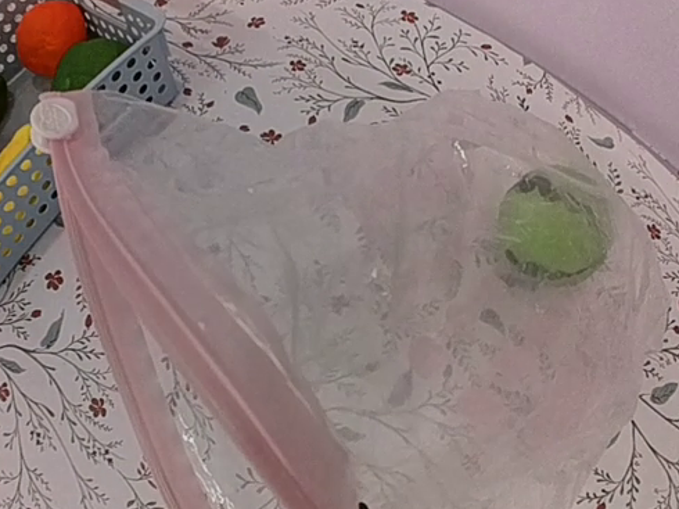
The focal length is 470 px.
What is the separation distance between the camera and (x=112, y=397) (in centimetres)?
28.5

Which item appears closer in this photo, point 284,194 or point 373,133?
point 284,194

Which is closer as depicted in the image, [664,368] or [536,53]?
[664,368]

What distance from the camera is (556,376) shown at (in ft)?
0.974

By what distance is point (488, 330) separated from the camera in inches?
12.13

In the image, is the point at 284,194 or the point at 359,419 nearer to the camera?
the point at 359,419

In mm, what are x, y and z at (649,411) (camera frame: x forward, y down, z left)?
(287, 114, -232)

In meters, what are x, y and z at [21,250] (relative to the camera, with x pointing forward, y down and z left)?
(0.310, -0.006, 0.247)

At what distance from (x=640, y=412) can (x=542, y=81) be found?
0.981 ft

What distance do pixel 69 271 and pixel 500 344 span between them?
31.7cm

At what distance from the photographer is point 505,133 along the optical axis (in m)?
0.366

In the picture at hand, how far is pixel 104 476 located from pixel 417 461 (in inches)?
8.21

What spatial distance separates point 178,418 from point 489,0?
0.450 metres

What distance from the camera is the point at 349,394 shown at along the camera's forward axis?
0.291 metres

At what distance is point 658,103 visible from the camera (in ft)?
1.158

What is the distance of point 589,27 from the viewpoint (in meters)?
0.349

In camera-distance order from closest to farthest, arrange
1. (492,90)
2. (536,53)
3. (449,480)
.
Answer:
(449,480) < (492,90) < (536,53)

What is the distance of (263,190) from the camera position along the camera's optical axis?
0.341 meters

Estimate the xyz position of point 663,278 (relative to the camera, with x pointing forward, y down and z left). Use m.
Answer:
(0.326, 0.016, -0.266)

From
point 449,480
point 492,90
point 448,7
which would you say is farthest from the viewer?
point 448,7

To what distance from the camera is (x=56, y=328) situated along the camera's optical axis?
300 millimetres

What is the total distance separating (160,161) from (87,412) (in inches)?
7.71

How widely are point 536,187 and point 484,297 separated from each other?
10.4cm
